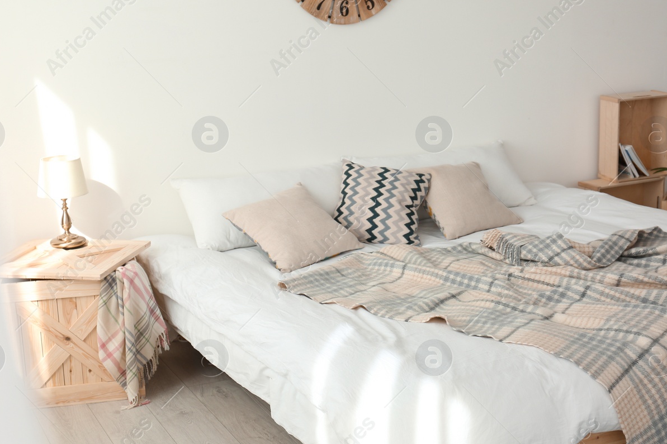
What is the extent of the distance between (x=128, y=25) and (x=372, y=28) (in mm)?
1187

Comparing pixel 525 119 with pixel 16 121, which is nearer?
pixel 16 121

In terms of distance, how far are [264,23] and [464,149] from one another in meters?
1.22

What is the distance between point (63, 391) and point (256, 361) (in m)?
0.90

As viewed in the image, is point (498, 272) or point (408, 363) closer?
point (408, 363)

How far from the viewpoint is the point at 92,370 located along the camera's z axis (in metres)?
2.77

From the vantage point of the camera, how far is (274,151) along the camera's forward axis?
3523mm

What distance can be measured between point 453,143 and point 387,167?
632 mm

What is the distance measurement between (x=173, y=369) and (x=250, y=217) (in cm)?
74

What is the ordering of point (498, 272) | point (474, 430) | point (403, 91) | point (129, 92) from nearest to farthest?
point (474, 430), point (498, 272), point (129, 92), point (403, 91)

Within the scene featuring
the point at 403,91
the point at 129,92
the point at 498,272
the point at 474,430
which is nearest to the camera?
the point at 474,430

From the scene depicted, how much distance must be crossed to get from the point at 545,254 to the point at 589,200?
3.65ft

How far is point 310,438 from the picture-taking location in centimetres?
206

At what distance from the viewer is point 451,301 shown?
7.92 feet

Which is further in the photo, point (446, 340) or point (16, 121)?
point (16, 121)

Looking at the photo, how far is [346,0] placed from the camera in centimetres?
352

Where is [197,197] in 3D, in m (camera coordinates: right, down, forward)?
(-0.60, -0.11, 3.20)

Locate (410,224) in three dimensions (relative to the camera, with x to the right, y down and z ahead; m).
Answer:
(0.34, 0.01, 3.23)

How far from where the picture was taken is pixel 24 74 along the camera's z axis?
3.01 meters

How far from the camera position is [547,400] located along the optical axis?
1.88 metres

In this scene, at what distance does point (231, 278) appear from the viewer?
2.71m

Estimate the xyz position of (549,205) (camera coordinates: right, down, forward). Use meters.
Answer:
(1.10, -0.08, 3.74)

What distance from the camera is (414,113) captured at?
3.81 metres
